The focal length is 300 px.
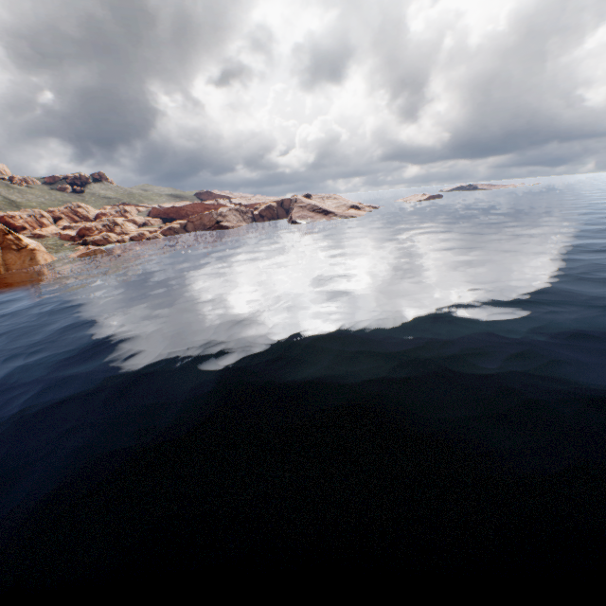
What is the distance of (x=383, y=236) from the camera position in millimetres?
75875

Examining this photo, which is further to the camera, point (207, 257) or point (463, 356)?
point (207, 257)

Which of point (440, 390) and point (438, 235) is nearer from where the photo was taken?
point (440, 390)

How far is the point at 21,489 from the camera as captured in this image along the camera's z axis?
50.3 feet

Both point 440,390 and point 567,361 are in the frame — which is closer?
point 440,390

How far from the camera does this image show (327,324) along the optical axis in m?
30.3

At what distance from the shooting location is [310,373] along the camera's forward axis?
22469 millimetres

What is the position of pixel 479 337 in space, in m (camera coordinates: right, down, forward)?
(14.62, 2.86, 25.08)

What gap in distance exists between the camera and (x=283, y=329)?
2995cm

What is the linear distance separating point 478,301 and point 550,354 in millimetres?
10953

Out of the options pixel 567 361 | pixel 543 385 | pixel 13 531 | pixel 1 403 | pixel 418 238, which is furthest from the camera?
pixel 418 238

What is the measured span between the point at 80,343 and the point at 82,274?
43.9 m

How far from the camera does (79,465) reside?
16359 mm

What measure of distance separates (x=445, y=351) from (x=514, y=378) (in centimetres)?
480

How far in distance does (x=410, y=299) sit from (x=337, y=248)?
34.3 meters

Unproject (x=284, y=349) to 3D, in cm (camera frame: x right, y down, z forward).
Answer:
(-160, 405, 2619)

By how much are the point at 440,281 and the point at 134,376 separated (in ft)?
117

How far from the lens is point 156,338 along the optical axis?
1218 inches

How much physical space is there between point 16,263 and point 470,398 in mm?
106484

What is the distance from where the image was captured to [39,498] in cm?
1470

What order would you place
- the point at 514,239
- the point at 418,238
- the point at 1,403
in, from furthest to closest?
the point at 418,238, the point at 514,239, the point at 1,403

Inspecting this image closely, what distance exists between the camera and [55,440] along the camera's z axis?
723 inches

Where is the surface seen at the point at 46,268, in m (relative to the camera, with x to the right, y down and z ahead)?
(-65.62, -8.85, 77.62)
